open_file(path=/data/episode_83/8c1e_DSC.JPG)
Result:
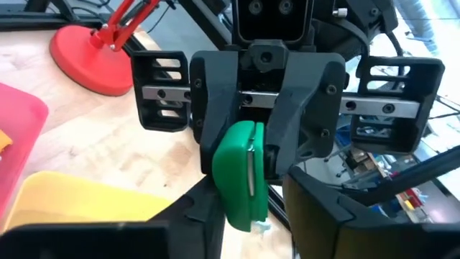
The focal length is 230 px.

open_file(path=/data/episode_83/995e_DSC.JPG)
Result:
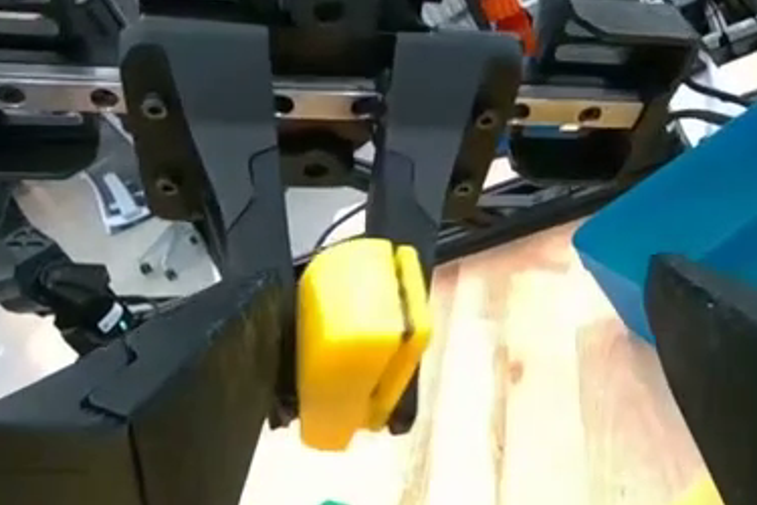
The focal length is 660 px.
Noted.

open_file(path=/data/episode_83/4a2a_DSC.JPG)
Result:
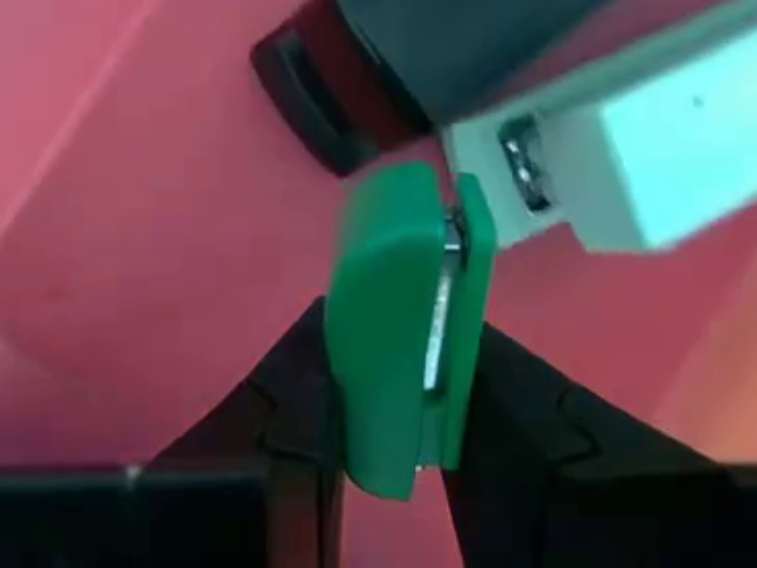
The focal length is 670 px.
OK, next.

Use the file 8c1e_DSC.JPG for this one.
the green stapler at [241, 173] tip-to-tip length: 40 mm
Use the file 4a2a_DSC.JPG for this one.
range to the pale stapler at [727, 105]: 113 mm
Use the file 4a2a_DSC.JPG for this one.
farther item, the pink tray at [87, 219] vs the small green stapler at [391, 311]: the pink tray
